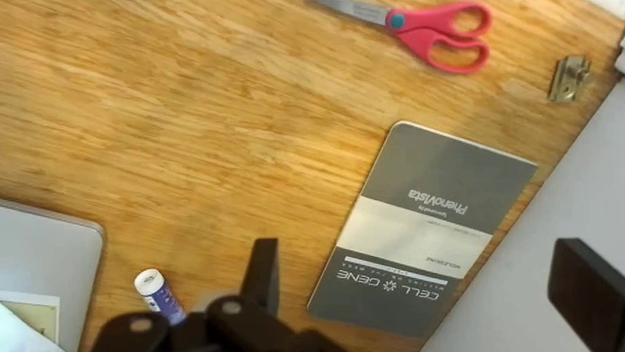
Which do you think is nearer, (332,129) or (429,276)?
(332,129)

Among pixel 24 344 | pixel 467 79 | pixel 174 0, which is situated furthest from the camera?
pixel 24 344

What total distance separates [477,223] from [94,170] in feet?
1.040

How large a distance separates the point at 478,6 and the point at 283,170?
0.593ft

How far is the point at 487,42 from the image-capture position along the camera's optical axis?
0.357m

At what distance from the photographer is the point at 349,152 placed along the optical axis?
0.393m

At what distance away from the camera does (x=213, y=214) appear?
1.347 ft

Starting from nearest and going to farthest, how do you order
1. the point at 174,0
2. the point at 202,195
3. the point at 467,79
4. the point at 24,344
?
the point at 174,0 → the point at 467,79 → the point at 202,195 → the point at 24,344

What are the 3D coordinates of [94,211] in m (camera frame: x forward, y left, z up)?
(0.399, 0.171, -0.028)

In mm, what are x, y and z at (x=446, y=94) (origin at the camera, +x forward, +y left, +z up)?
(375, -99, 60)

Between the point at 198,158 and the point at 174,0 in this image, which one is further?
the point at 198,158

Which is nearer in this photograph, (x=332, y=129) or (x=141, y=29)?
(x=141, y=29)

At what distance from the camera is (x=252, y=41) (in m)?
0.342

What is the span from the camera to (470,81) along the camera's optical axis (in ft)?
1.218

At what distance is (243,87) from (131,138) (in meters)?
0.090

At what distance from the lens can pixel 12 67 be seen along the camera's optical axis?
33.6 cm

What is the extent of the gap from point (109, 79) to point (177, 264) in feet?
0.545

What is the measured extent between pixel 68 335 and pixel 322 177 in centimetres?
27.3

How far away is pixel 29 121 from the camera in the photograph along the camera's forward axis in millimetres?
356

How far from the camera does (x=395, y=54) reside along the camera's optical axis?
0.356 metres

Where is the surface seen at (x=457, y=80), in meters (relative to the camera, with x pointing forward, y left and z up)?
(0.370, -0.105, 0.069)

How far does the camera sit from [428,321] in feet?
1.645

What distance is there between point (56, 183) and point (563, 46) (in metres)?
0.384
